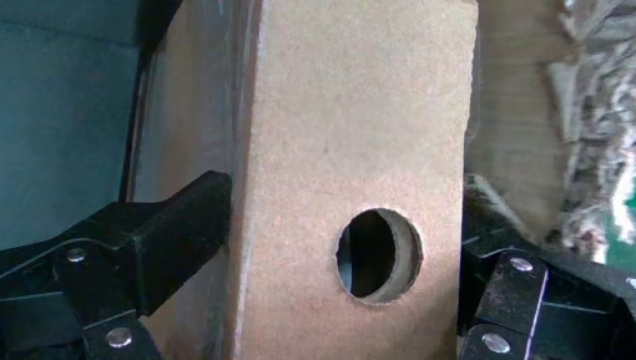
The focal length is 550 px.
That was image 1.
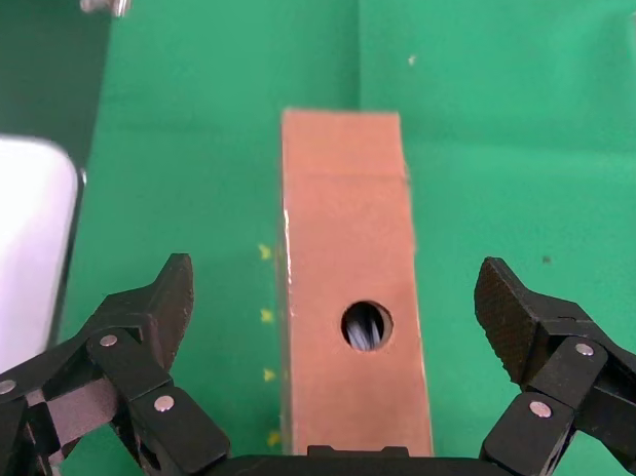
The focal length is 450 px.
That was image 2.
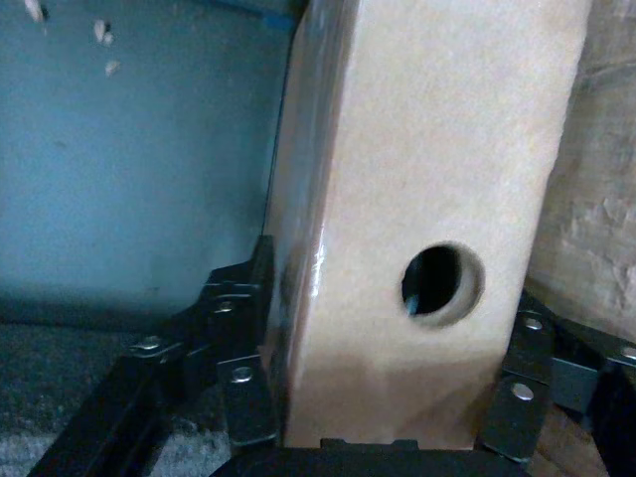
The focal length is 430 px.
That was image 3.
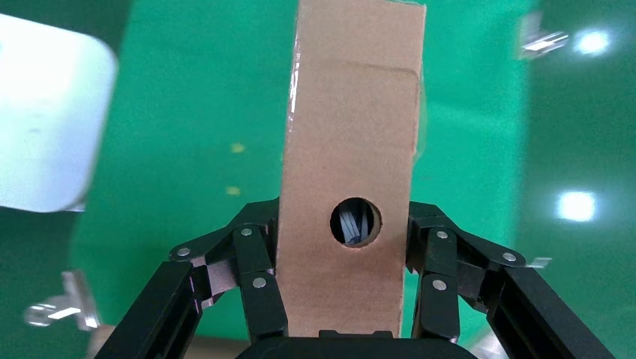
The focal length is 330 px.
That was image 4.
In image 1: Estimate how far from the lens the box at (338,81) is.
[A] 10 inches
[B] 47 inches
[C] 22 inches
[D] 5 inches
[D] 5 inches
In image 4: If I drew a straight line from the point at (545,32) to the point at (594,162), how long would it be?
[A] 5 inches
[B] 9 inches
[B] 9 inches
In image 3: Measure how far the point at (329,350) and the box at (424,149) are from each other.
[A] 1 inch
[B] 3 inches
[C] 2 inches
[C] 2 inches
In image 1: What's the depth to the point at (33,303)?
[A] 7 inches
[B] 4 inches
[B] 4 inches
